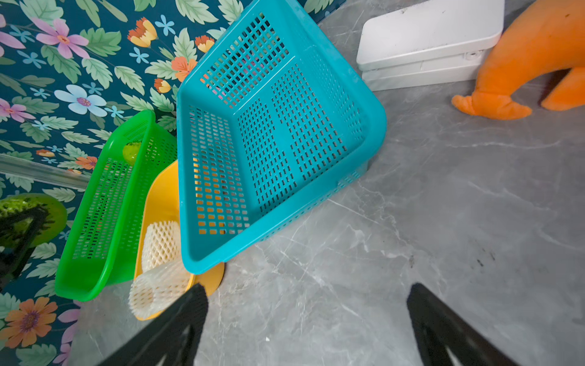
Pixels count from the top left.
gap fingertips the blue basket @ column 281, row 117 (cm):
32
